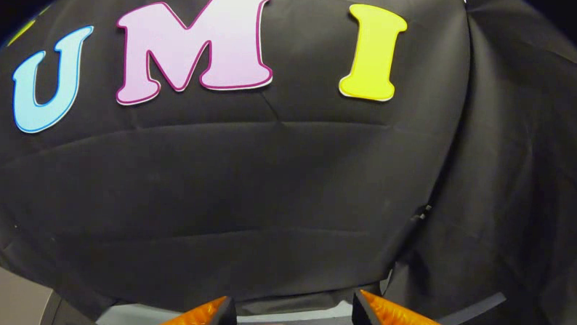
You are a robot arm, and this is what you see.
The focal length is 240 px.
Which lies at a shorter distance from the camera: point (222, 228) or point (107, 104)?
point (107, 104)
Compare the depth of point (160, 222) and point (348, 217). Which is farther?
point (348, 217)
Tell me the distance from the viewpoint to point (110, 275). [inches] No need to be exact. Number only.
23
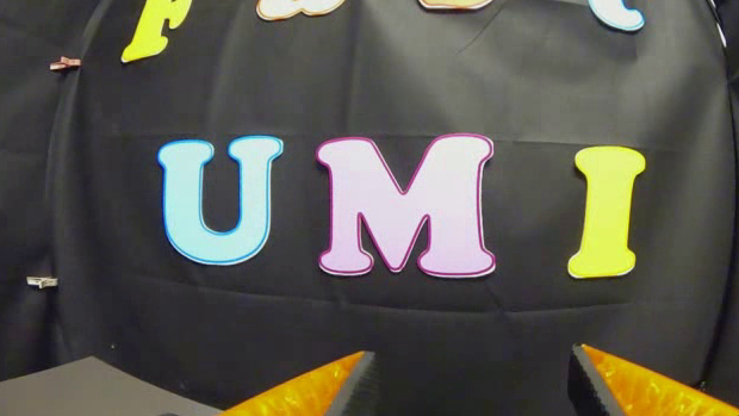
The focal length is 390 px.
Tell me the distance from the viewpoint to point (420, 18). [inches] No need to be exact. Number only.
30
